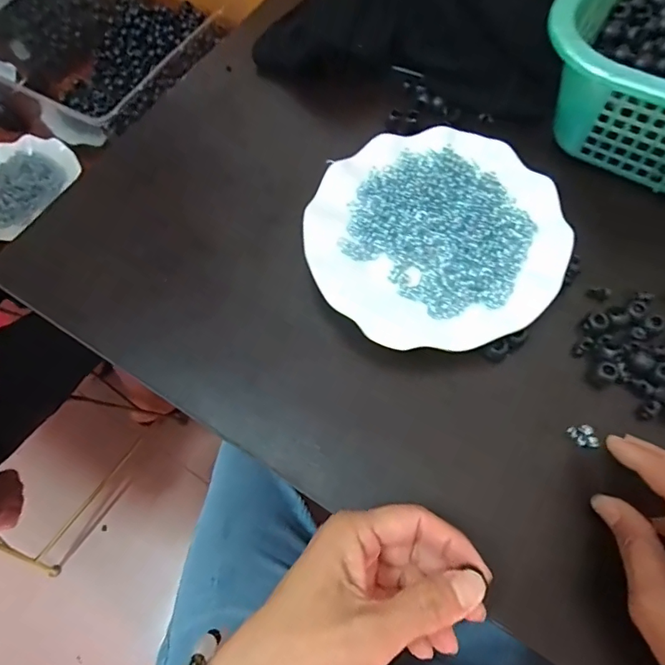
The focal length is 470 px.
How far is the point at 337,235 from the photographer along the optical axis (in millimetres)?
354

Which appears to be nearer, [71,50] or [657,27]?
[657,27]

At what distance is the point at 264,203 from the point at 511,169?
0.197m

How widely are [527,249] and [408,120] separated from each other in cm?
16.0

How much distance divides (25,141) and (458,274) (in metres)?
0.686

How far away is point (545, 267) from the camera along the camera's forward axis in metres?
0.329

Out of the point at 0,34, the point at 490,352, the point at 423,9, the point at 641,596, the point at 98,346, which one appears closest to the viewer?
the point at 641,596

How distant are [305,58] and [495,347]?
0.294 meters

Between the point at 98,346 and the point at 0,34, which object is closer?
the point at 98,346

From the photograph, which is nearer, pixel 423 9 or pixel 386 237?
pixel 386 237

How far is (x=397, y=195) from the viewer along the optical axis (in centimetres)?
36.2

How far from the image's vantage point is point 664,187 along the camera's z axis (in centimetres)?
35.4

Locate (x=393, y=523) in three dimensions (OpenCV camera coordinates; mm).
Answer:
(31, 98, 242)

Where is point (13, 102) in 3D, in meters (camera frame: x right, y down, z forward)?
(-0.484, -0.349, 0.715)

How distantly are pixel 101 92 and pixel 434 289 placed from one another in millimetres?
681

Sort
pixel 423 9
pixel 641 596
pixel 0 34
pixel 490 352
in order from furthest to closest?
pixel 0 34, pixel 423 9, pixel 490 352, pixel 641 596

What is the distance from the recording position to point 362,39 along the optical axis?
1.331 ft

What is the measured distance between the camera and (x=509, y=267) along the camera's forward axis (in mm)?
333

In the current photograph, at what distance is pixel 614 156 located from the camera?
0.357 meters

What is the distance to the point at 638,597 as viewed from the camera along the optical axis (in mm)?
234

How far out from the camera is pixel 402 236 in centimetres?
35.4

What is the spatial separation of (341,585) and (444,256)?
0.228m

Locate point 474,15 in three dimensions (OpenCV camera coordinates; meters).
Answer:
(0.120, -0.269, 0.400)
